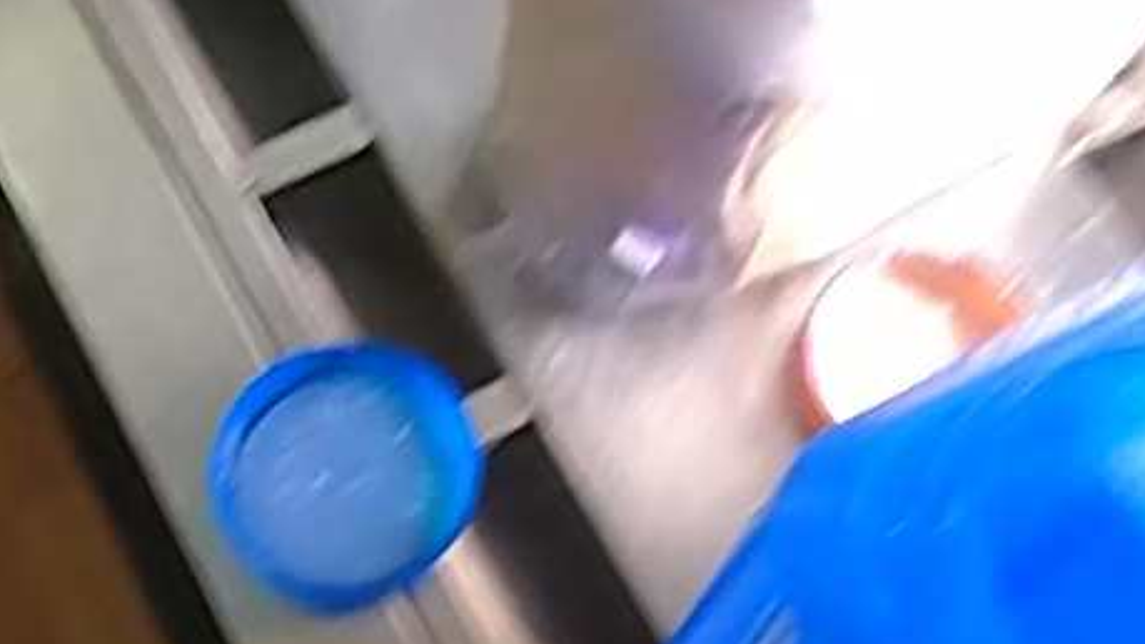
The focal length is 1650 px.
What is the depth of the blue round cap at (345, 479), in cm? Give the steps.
Edge pixels: (205, 470), (484, 468)
True span ≈ 13.8 cm
Span in the image = √((484 - 205)² + (470 - 468)²) = 279 px
Depth = focal length · true span / span in the image = 1650 · 13.8 / 279 = 81.6 cm
